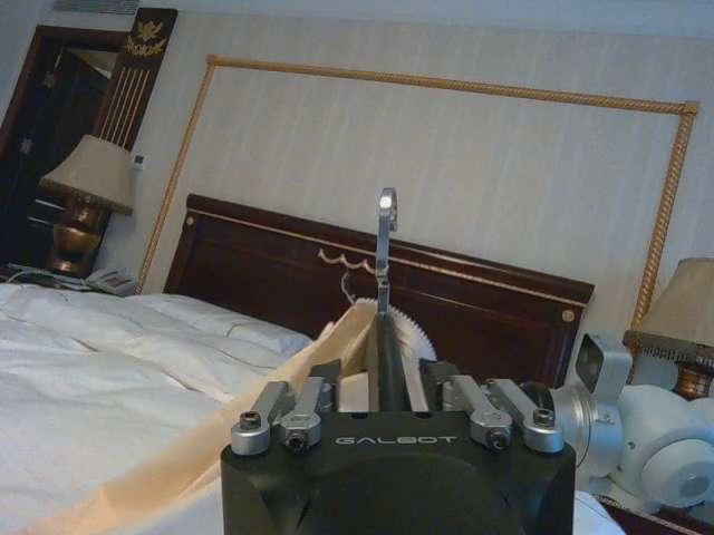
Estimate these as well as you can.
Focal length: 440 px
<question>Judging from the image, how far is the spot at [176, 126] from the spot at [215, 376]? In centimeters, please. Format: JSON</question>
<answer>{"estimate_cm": 201}</answer>
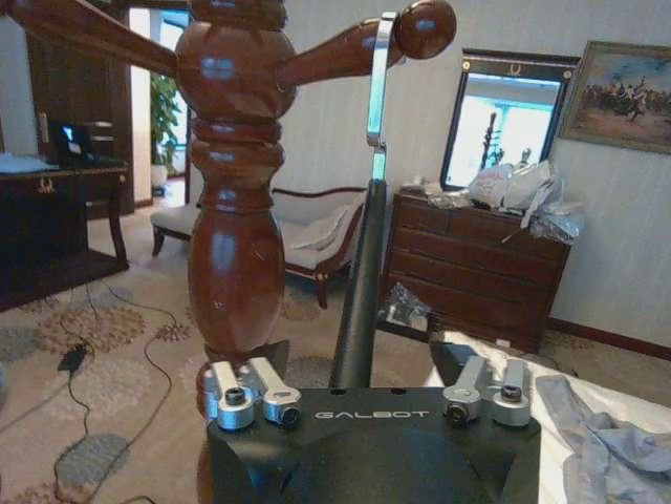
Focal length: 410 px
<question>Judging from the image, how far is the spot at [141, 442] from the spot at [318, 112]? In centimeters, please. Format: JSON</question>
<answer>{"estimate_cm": 271}</answer>
